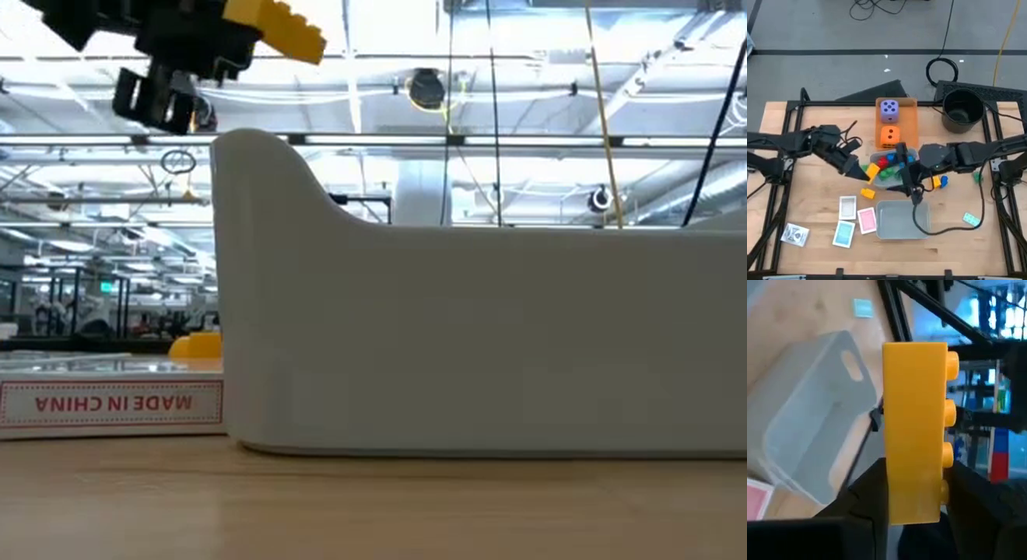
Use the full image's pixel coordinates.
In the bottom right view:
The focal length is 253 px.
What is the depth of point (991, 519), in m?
0.061
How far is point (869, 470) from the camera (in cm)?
9.0
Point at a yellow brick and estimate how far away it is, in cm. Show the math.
Position in the image: (914, 420)
Edge pixels: (920, 342), (922, 523)
Span in the image = sqrt((922 - 920)^2 + (523 - 342)^2) = 181 px
Physical span ≈ 6.3 cm
Distance = focal length * physical span / span in the image = 253 * 6.3 / 181 = 8.8 cm
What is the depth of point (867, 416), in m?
0.546
